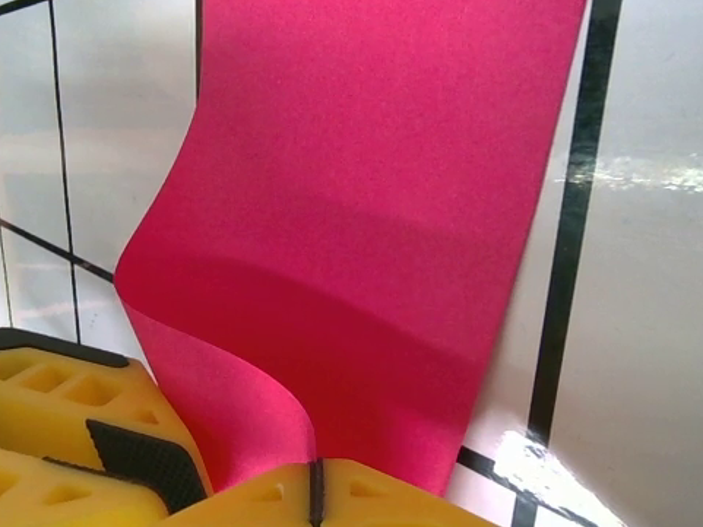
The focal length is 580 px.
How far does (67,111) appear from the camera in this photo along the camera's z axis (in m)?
0.210

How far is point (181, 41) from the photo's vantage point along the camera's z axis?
15.2 cm

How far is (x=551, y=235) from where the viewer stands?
0.091m

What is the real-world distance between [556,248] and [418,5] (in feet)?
0.156

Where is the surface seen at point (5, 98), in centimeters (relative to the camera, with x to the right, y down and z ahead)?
(-16.2, -7.8, 25.9)

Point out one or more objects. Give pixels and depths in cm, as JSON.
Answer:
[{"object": "paper", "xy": [379, 145], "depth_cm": 11.1}]

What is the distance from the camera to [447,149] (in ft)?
0.333

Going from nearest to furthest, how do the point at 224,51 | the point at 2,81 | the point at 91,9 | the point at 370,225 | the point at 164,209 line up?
the point at 370,225 → the point at 224,51 → the point at 164,209 → the point at 91,9 → the point at 2,81

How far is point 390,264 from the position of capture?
0.113 m

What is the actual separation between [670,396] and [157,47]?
14.9 cm

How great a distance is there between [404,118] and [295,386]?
6.5 centimetres

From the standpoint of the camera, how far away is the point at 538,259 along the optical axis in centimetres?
9.3

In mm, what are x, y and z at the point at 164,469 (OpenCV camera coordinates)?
(-34, 37, 101)

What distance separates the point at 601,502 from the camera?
0.092m

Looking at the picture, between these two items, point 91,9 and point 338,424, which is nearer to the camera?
point 338,424

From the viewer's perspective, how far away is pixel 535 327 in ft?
0.312

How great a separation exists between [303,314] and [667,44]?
0.275 feet

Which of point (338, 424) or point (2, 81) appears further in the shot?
point (2, 81)
